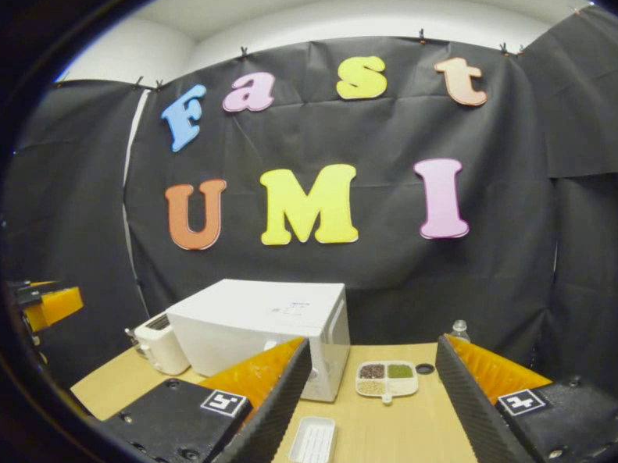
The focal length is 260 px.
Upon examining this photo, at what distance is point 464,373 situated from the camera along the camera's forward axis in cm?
7.9

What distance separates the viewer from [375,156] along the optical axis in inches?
33.10

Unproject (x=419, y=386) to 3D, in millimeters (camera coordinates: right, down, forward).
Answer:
(259, 459, 483)

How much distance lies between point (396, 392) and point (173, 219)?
113.4 centimetres

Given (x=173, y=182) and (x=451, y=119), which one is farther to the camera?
(x=173, y=182)

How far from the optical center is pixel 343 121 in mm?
858

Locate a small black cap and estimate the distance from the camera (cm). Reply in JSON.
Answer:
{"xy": [424, 368], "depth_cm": 55.9}

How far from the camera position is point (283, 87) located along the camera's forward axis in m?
0.903

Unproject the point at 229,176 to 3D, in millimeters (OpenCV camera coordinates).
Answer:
(-330, -251, 960)

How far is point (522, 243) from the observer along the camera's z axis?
64.7 cm

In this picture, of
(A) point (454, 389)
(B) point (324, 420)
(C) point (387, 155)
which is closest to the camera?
(A) point (454, 389)

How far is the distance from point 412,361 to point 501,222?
618mm

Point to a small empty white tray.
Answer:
[313,441]

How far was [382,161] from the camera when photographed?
0.833m

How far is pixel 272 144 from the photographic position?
36.35 inches

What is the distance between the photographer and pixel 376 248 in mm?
844

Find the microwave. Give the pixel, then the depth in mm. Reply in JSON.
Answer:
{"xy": [261, 328], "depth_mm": 473}

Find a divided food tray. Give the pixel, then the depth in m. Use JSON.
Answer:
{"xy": [386, 377], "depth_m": 0.548}

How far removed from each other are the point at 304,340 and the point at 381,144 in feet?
2.793

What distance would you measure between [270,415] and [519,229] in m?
0.954

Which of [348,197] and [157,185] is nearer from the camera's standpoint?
[348,197]
